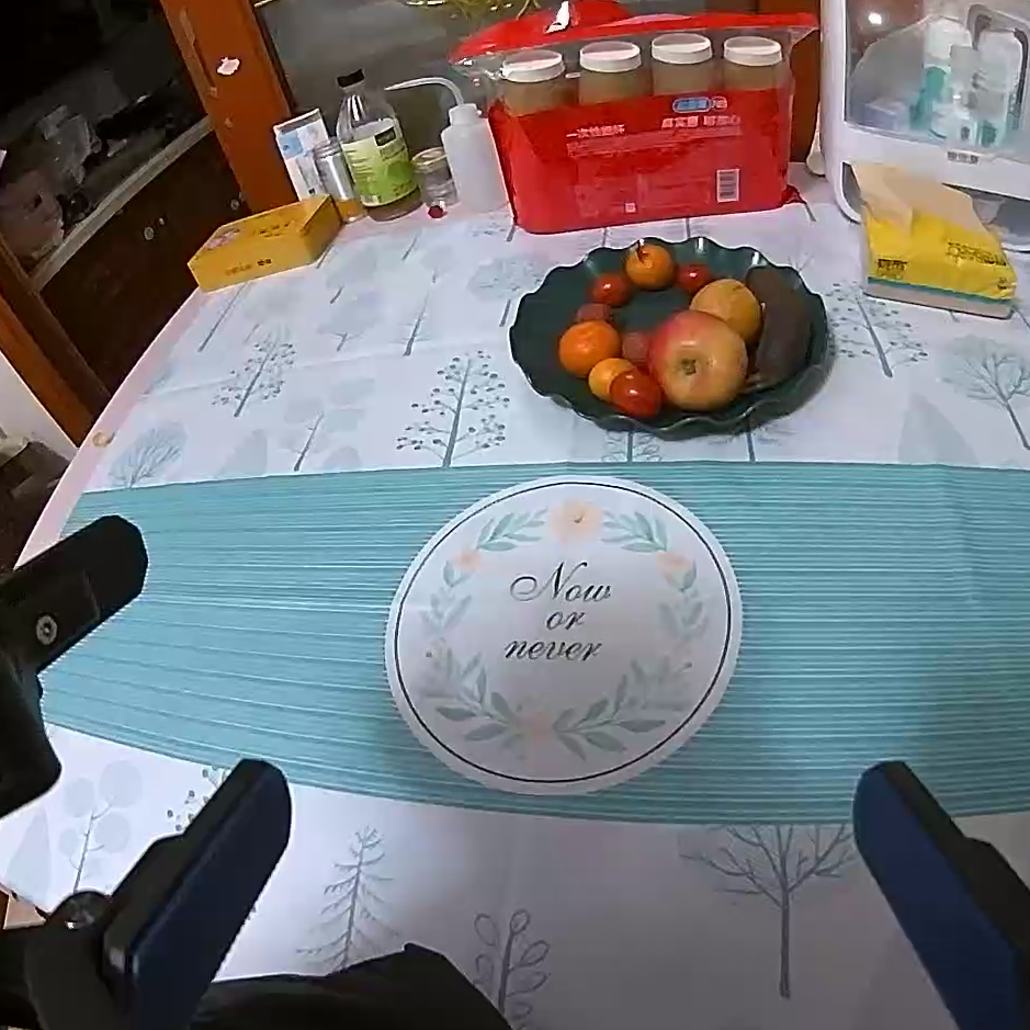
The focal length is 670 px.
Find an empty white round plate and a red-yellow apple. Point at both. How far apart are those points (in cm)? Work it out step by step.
Empty white round plate: pixel (565, 633), depth ≈ 37.6 cm
Red-yellow apple: pixel (699, 361), depth ≈ 41.1 cm
Gap in the image plane ≈ 19.0 cm
Depth gap = 41.1 − 37.6 = 3.5 cm
Distance = √(gap in the image plane² + depth gap²) = √(19.0² + 3.5²) = 19.3 cm
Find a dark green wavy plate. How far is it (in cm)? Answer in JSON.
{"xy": [812, 339], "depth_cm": 45.0}
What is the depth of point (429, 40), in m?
0.622
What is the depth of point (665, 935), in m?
0.278
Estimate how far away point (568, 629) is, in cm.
37.8
